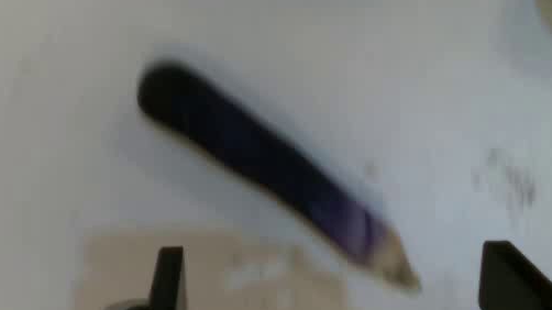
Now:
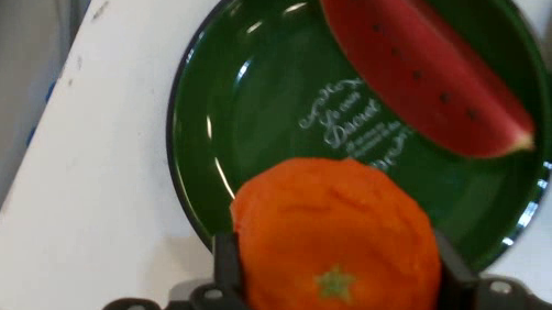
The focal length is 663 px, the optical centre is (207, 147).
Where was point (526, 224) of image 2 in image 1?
out of view
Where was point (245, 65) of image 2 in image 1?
out of view
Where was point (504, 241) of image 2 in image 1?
out of view
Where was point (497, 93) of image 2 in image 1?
out of view
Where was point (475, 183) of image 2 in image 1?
out of view
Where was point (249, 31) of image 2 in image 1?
out of view
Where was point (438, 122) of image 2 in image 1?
out of view
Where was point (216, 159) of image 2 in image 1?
out of view
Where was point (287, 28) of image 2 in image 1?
out of view
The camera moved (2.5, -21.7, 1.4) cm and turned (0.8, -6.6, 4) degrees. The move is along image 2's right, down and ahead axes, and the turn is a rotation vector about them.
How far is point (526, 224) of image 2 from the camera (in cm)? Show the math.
Same point in image 1: out of view, so can't triangulate
Estimated depth ≈ 36.4 cm
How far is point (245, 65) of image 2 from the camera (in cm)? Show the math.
Same point in image 1: out of view, so can't triangulate
Estimated depth ≈ 44.4 cm
